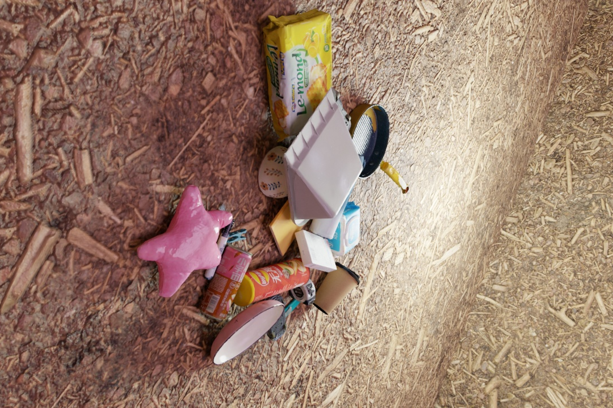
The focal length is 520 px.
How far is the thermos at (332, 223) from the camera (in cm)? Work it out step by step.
Edge pixels: (359, 156), (323, 237)
True size parallel to the image plane ≈ 21.9 cm
Apparent size = √((359 − 323)² + (237 − 156)²) = 89 px
Depth = focal length × true size ÷ apparent size = 520 × 21.9 ÷ 89 = 128.0 cm
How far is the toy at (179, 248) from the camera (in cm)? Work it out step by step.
Edge pixels: (226, 211), (159, 296)
True size parallel to the image plane ≈ 19.4 cm
Apparent size = √((226 − 159)² + (296 − 211)²) = 108 px
Depth = focal length × true size ÷ apparent size = 520 × 19.4 ÷ 108 = 93.4 cm
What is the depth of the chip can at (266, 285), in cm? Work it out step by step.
Edge pixels: (234, 298), (309, 270)
True size parallel to the image plane ≈ 18.2 cm
Apparent size = √((309 − 234)² + (298 − 270)²) = 80 px
Depth = focal length × true size ÷ apparent size = 520 × 18.2 ÷ 80 = 118.3 cm
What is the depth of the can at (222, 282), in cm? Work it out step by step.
Edge pixels: (239, 249), (210, 317)
True size parallel to the image plane ≈ 14.9 cm
Apparent size = √((239 − 210)² + (317 − 249)²) = 74 px
Depth = focal length × true size ÷ apparent size = 520 × 14.9 ÷ 74 = 104.7 cm
